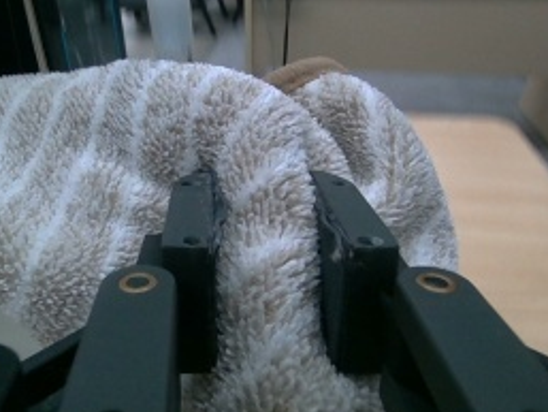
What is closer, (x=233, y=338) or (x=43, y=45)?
(x=233, y=338)

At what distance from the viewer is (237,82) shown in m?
0.118

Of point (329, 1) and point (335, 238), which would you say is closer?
point (335, 238)

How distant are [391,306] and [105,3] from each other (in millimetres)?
2078

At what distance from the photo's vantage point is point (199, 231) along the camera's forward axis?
0.079 metres

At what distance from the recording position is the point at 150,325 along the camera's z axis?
61 millimetres

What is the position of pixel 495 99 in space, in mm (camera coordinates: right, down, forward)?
(1046, -510, 2304)

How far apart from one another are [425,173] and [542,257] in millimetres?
237

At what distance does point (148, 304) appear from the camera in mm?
65

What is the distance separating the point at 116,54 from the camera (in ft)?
6.152

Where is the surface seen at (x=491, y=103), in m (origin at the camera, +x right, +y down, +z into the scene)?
(1.005, -0.480, 2.256)

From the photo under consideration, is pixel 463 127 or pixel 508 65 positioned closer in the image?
pixel 463 127

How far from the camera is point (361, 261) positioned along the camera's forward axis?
0.077 m

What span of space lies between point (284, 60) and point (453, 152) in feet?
3.986

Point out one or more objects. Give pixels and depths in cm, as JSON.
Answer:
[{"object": "striped towel", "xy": [124, 176], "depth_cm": 11.6}]

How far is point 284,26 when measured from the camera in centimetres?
150.5

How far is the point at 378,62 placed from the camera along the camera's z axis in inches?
61.05

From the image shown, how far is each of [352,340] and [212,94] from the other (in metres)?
0.067
